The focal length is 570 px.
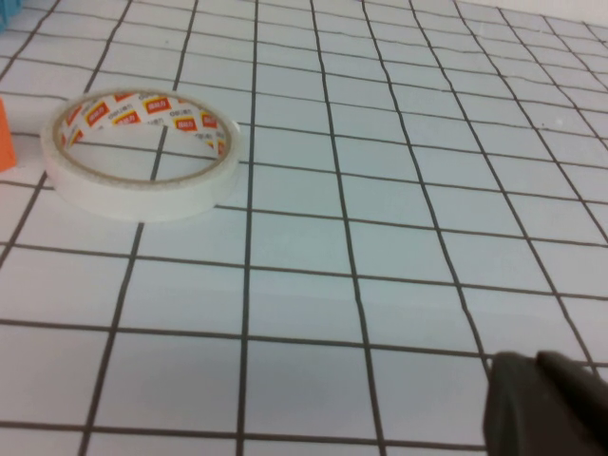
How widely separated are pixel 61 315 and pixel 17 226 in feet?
0.181

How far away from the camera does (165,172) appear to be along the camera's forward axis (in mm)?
297

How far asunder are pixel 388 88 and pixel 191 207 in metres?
0.210

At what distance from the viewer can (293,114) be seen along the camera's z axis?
1.203 ft

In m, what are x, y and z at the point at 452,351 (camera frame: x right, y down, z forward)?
(0.065, 0.049, 0.241)

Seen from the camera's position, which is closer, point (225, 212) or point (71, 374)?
point (71, 374)

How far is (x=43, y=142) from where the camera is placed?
269 millimetres

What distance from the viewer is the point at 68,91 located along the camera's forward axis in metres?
0.339

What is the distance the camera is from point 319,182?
1.031ft

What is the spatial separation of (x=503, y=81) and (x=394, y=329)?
0.302 meters

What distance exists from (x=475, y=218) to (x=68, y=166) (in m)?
0.208

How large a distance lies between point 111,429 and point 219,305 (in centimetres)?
6.5

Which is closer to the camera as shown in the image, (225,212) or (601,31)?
(225,212)

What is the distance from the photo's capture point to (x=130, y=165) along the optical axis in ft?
0.972

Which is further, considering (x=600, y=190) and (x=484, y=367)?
(x=600, y=190)

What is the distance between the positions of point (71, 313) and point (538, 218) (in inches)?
9.78

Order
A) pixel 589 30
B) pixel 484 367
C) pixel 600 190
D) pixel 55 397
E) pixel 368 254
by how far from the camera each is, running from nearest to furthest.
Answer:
pixel 55 397 < pixel 484 367 < pixel 368 254 < pixel 600 190 < pixel 589 30

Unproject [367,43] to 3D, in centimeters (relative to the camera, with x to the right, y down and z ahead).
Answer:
(5.8, -15.8, 47.6)

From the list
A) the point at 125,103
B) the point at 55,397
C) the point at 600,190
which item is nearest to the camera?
the point at 55,397

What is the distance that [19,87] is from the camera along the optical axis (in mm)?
333

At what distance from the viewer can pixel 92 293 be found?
0.229m

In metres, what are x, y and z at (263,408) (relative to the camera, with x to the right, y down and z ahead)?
(-0.012, 0.062, 0.204)

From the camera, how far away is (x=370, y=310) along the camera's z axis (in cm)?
24.9
